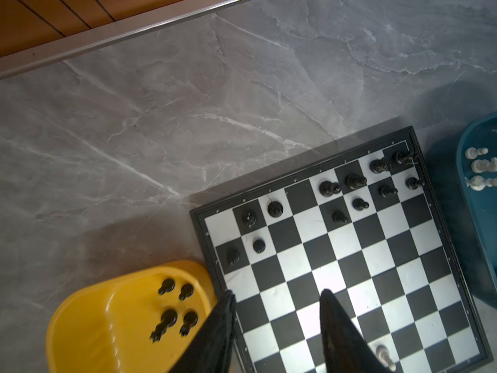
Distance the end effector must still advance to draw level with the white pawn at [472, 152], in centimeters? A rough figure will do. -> Around 22 centimeters forward.
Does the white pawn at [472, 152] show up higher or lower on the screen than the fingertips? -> The white pawn at [472, 152] is higher in the 2D image.
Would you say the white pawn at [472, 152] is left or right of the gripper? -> Should be right.
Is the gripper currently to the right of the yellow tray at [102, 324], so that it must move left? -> yes
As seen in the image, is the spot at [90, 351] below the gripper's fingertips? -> Yes.
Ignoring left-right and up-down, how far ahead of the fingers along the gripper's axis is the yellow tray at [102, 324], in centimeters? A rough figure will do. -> 10 centimeters more.
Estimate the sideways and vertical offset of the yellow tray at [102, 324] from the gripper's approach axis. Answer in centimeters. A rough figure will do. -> It's 22 centimeters left and 18 centimeters down.
